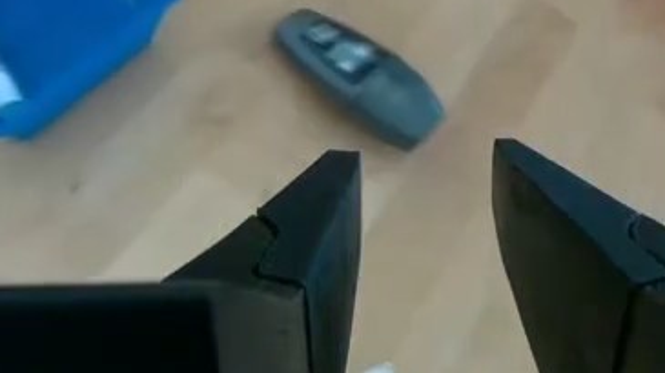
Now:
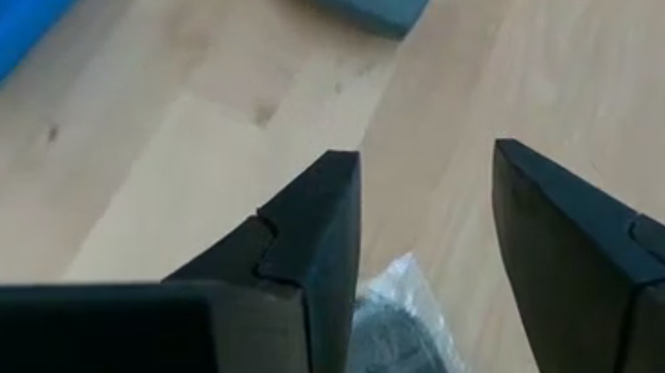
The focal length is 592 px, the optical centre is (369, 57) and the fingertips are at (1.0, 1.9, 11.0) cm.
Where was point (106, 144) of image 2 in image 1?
[121, 206]
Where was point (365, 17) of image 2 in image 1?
[379, 125]
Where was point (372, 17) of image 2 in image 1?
[386, 126]
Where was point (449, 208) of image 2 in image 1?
[433, 324]
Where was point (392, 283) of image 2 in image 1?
out of view
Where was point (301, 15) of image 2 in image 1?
[320, 114]
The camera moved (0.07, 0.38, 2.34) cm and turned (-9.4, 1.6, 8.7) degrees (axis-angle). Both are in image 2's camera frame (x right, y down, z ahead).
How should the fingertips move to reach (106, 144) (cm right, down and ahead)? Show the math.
Match in image 1: (121, 206)
Lens distortion: small
Corrected for the turn = (121, 206) rotated by (9.4, -1.6, -8.7) degrees = (127, 143)
Disparity in x = 127 - 106 = 21 px
Pixels from centre = 127 - 369 = -242 px
Depth = (focal length · move right - pixels from centre · move ahead) / disparity = (592 · 0.07 - (-242) · 2.34) / 21 = (41.44 - (-566.28)) / 21 = 607.72 / 21 = 28.9 cm
Right of the camera = (x - centre x) · depth / focal length = (106 - 369) · 28.9 / 592 = -12.8 cm
Down from the camera = (y - centre y) · depth / focal length = (144 - 57) · 28.9 / 592 = 4.2 cm
Offset = (right, down, depth) - fingertips = (-12.8, 4.2, 28.9) - (1.0, 1.9, 11.0) = (-13.8, 2.3, 17.9) cm
Would the fingertips close on that exact spot? no
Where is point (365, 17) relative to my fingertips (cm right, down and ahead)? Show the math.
Match in image 1: (379, 125)
Lens distortion: small
Corrected for the turn = (379, 125) rotated by (9.4, -1.6, -8.7) degrees = (365, 27)
Disparity in y = 27 - 17 = 10 px
Pixels from centre = 27 - 57 = -30 px
Depth = (focal length · move down - pixels from centre · move ahead) / disparity = (592 · 0.38 - (-30) · 2.34) / 10 = (224.96 - (-70.2)) / 10 = 295.16 / 10 = 29.5 cm
Right of the camera = (x - centre x) · depth / focal length = (365 - 369) · 29.5 / 592 = -0.2 cm
Down from the camera = (y - centre y) · depth / focal length = (17 - 57) · 29.5 / 592 = -2.0 cm
Offset = (right, down, depth) - fingertips = (-0.2, -2.0, 29.5) - (1.0, 1.9, 11.0) = (-1.2, -3.9, 18.5) cm
Would the fingertips close on that exact spot? no
